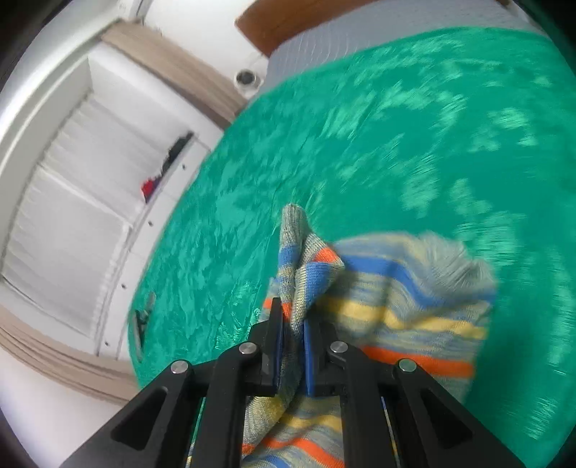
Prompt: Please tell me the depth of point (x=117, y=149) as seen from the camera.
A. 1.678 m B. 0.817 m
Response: A

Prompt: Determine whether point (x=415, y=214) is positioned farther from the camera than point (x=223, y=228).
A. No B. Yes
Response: A

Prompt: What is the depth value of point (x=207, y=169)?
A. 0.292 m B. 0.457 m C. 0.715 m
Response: C

